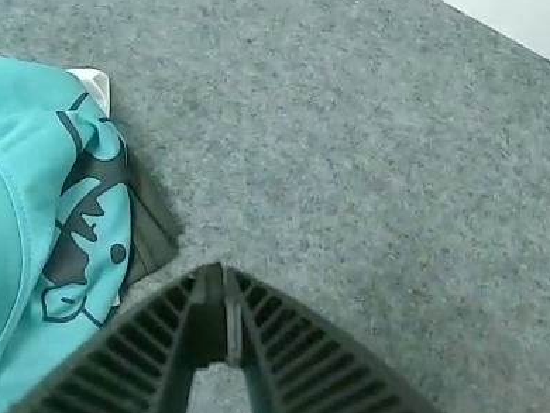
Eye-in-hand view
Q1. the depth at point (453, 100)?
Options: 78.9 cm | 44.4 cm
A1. 44.4 cm

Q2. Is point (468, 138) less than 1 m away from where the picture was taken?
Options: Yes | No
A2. Yes

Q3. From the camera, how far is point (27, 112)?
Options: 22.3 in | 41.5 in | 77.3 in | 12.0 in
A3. 12.0 in

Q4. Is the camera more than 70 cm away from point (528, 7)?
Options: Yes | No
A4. No

